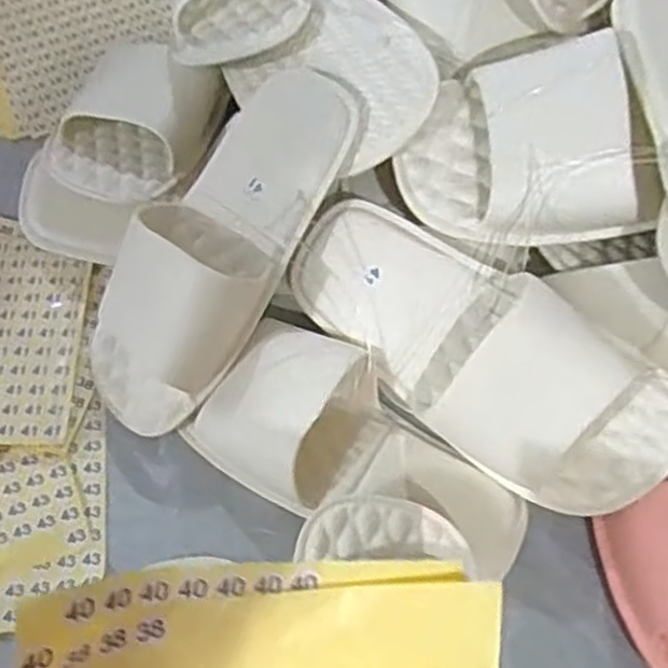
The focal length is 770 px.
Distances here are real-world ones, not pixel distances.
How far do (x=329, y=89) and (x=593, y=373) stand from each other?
0.696 ft

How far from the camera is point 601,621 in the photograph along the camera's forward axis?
42.0 cm

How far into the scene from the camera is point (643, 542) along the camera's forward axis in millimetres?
417

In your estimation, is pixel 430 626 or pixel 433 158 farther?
pixel 433 158

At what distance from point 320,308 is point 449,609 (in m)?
0.223

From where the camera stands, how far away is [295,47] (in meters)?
0.488

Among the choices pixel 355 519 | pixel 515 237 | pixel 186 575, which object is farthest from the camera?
pixel 515 237

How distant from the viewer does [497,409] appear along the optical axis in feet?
1.350

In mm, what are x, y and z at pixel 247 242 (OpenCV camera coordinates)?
(-51, -52, 453)

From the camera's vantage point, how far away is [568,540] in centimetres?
43.6

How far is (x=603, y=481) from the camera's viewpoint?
41.9cm

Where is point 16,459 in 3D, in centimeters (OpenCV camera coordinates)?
(-18.9, 7.4, 43.7)

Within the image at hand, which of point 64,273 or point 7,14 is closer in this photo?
point 64,273

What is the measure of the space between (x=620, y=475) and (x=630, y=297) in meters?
0.100

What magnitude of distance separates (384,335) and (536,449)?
0.106 metres

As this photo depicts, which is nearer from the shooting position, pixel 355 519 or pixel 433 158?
pixel 355 519

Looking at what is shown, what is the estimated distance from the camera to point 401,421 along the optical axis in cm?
46.6

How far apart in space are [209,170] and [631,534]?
1.050ft

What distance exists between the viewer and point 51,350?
1.549 feet

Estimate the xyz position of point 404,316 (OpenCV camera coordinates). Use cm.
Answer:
(4.0, -0.9, 45.2)

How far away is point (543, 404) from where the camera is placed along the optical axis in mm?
408

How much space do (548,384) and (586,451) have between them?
0.050 metres

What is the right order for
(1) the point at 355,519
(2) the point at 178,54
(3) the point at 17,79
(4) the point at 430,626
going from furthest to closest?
(3) the point at 17,79
(2) the point at 178,54
(1) the point at 355,519
(4) the point at 430,626
